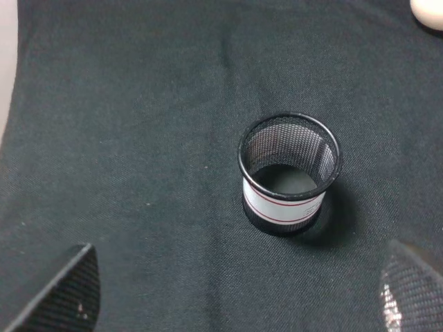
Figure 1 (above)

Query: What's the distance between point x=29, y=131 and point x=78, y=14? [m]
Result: 0.200
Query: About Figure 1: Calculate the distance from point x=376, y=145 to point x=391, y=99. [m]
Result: 0.069
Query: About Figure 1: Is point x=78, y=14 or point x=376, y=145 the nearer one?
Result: point x=376, y=145
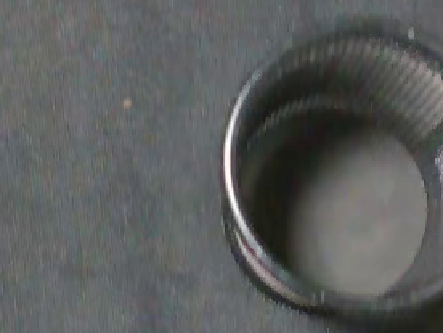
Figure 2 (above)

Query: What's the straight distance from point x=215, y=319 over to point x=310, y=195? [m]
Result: 0.060
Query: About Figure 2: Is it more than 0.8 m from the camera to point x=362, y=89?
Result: No.
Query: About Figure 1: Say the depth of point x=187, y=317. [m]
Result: 0.381
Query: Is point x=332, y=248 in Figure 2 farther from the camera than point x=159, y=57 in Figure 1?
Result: No.
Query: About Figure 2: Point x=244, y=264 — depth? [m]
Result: 0.365
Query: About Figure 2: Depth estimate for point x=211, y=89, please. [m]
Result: 0.391
